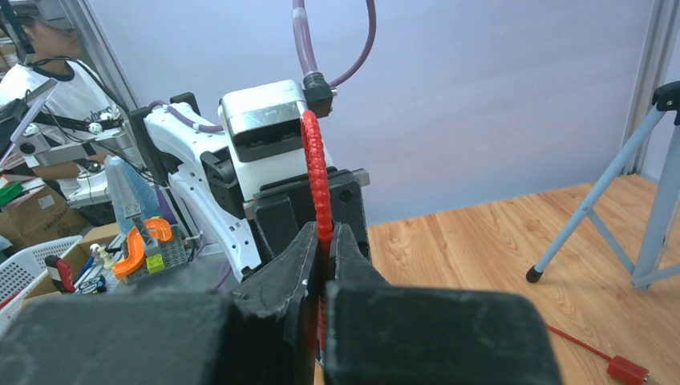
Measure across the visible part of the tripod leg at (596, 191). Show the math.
True size ~ 29.5 cm
Endpoints: (529, 281), (658, 111)
Size in the image = sqrt((658 - 529)**2 + (281 - 111)**2) = 213 px
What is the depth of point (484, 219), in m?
0.712
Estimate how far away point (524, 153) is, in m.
0.759
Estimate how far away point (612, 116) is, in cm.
72.5
